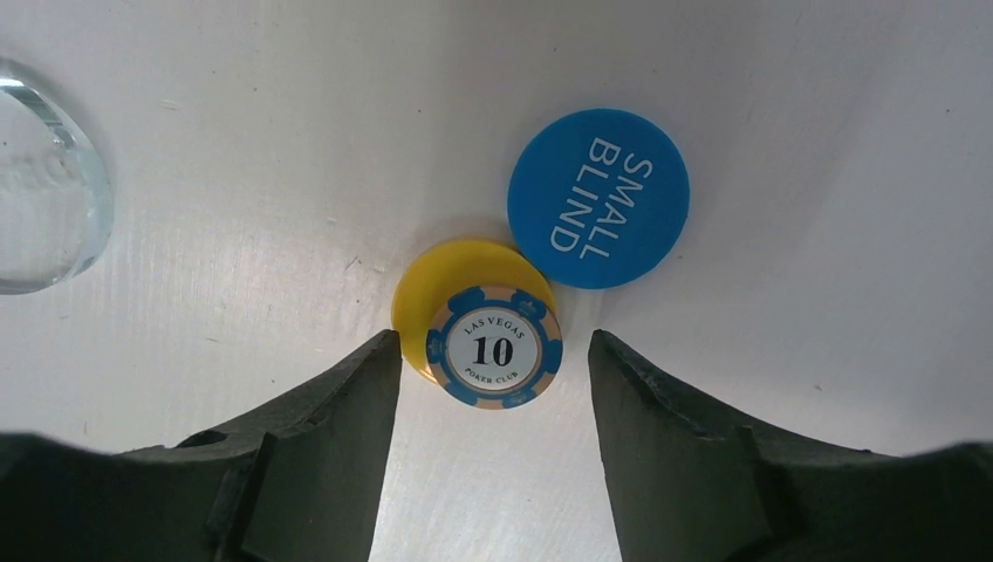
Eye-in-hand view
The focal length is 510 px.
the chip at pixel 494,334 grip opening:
3.8 centimeters
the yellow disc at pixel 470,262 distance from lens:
14.2 centimeters
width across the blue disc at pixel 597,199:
4.9 centimeters
